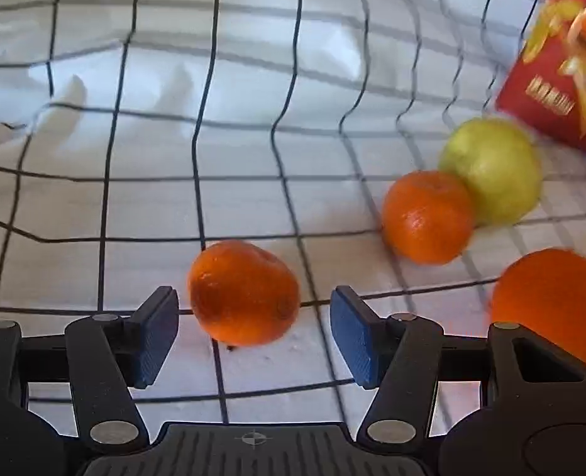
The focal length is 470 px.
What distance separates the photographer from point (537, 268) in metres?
0.185

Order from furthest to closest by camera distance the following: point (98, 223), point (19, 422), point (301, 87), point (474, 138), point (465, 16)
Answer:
1. point (465, 16)
2. point (301, 87)
3. point (474, 138)
4. point (98, 223)
5. point (19, 422)

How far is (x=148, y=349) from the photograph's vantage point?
108 mm

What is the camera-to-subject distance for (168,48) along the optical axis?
23.1 centimetres

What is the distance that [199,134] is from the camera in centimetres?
25.2

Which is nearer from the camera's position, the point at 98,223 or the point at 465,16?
the point at 98,223

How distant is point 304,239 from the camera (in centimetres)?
23.5

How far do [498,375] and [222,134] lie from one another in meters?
0.215

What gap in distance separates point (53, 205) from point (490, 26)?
35.6cm

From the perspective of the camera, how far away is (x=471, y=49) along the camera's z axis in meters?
0.325

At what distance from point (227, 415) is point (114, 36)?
20.1 cm

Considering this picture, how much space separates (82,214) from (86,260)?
0.027 m

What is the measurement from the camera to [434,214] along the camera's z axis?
0.702 ft

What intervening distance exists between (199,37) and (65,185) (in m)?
0.109

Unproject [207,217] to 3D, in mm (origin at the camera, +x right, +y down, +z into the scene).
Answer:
(-42, -10, 229)

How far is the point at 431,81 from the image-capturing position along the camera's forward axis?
30.9cm

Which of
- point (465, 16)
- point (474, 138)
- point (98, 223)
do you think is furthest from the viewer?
point (465, 16)

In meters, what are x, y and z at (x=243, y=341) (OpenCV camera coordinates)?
(-0.018, 0.039, 0.172)

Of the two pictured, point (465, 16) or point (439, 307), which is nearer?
point (439, 307)

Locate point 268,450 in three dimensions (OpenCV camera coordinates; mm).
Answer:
(-3, 29, 60)

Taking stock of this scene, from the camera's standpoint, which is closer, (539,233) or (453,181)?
(453,181)

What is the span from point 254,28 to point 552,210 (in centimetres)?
23.6

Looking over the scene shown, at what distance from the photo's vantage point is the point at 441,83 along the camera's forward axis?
0.314 meters
